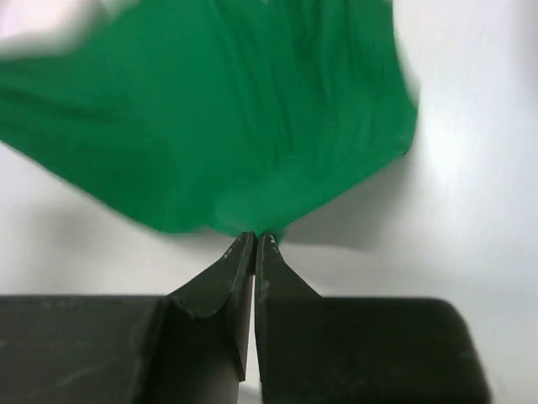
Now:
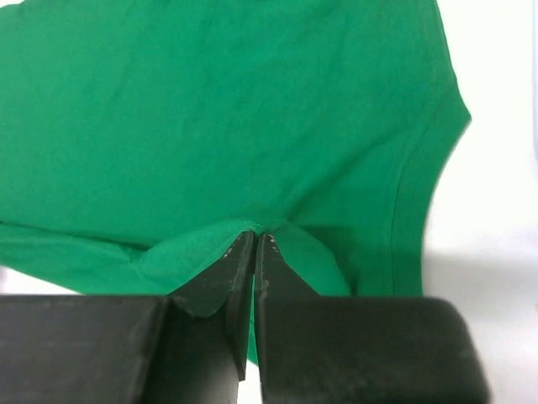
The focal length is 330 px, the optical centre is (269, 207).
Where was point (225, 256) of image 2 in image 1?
on the gripper
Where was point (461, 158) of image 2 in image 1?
[505, 58]
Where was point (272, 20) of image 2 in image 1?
out of view
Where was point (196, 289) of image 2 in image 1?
on the gripper
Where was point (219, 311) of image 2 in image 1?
on the gripper
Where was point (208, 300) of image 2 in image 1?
on the gripper
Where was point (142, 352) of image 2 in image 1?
on the gripper
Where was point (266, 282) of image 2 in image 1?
on the gripper
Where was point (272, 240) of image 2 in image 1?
on the gripper
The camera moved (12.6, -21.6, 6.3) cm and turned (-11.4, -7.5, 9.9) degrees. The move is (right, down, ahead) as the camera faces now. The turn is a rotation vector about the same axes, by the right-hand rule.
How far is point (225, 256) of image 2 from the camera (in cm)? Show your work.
In image 1: it moves with the camera, so can't triangulate
Depth ~ 11.7 cm
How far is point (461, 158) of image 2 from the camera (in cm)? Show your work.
In image 1: (505, 58)
Lens distortion: small
Corrected for the turn = (505, 58) rotated by (11.4, 7.5, -9.9) degrees = (575, -111)
Disparity in y = -111 - 158 = -269 px
Pixels from centre = -111 - 207 = -318 px
Depth = (focal length * move down - pixels from centre * move ahead) / disparity = (330 * (-21.6) - (-318) * 6.3) / (-269) = (-7128 - (-2003.4)) / (-269) = -5124.6 / (-269) = 19.1 cm
